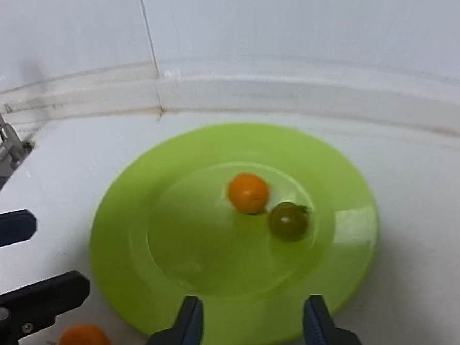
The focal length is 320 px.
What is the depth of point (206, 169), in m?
0.285
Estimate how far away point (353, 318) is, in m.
0.193
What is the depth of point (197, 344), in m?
0.105
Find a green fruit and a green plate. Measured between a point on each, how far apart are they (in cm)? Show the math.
Green fruit: pixel (288, 221), depth ≈ 21.7 cm
Green plate: pixel (124, 256), depth ≈ 21.9 cm
Offset in the image plane ≈ 12.1 cm
Depth offset = 21.9 - 21.7 = 0.2 cm
Distance = √(offset in the image plane² + depth offset²) = √(12.1² + 0.2²) = 12.1 cm
